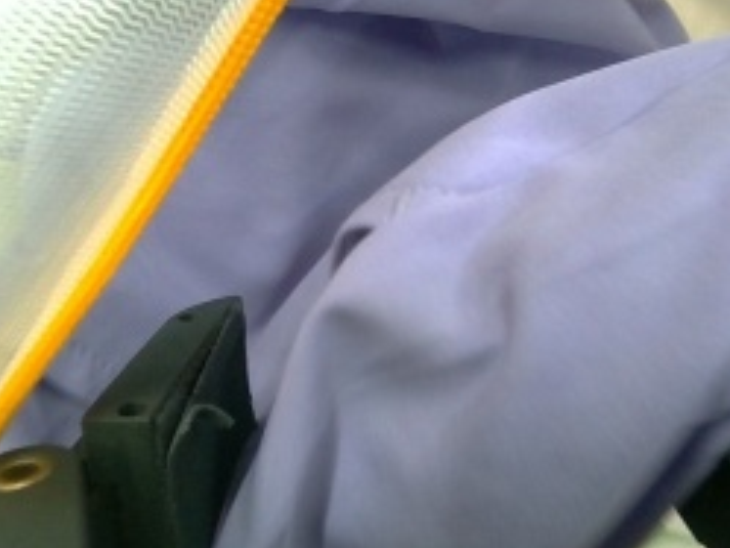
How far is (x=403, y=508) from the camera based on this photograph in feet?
0.230

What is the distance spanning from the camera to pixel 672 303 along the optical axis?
65mm

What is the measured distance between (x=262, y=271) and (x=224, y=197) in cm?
2.6

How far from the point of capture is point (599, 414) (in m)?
0.065

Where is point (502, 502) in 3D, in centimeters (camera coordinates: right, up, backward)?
(1.5, -2.4, -6.7)

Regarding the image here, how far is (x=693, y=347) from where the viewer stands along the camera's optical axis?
64 mm

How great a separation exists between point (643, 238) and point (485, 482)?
3.1 centimetres

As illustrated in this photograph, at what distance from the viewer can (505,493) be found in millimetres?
67

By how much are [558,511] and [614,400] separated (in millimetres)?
13

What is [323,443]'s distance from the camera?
77 mm

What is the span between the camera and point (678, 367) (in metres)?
0.064

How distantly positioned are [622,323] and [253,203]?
141 mm

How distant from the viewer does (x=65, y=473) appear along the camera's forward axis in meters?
0.064

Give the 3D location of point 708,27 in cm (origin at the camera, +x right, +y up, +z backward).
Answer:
(12.2, 8.8, -22.6)

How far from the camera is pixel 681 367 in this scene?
64 mm

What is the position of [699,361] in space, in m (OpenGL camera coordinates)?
(0.034, -0.009, -0.064)
